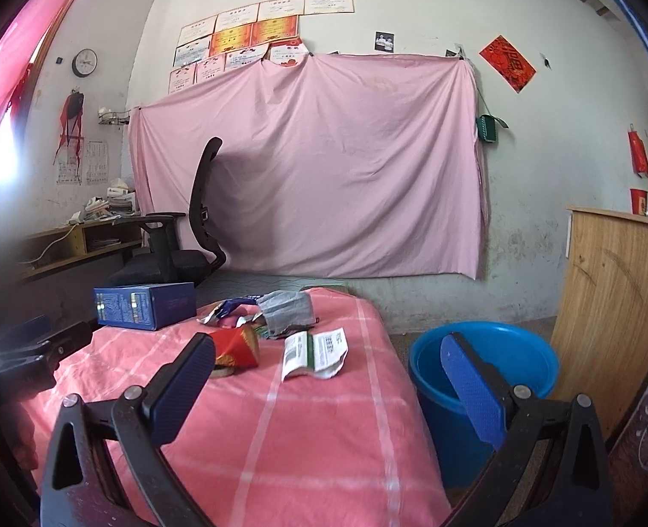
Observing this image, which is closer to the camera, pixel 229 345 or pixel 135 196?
pixel 229 345

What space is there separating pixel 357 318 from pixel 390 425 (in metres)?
0.235

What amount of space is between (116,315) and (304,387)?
0.388 meters

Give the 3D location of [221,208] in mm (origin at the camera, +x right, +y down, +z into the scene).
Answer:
(-505, -270, 1212)

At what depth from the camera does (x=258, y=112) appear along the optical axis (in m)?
1.100

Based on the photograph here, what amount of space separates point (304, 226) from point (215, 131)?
685mm

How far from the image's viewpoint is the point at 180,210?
1226mm

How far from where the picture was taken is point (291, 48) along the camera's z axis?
101.6 cm

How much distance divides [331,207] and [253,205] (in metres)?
0.373

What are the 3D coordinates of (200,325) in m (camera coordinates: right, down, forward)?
(-0.209, 0.105, 0.400)

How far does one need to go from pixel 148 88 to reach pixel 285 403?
6.227 ft

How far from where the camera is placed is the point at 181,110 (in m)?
1.100

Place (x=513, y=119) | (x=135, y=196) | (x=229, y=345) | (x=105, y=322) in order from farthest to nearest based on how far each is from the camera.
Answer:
(x=135, y=196)
(x=513, y=119)
(x=105, y=322)
(x=229, y=345)

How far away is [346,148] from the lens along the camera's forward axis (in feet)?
3.655

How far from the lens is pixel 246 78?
105.3 centimetres

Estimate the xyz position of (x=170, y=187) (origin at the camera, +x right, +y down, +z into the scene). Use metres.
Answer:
(-0.825, -0.407, 1.196)

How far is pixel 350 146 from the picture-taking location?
1.111 metres

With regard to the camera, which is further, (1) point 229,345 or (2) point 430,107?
(2) point 430,107

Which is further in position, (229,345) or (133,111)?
(133,111)

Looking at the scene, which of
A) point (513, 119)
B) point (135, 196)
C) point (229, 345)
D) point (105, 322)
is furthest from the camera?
point (135, 196)

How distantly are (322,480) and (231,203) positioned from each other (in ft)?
4.074

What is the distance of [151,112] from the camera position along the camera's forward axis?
1097 millimetres

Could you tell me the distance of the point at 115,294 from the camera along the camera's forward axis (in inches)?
14.50
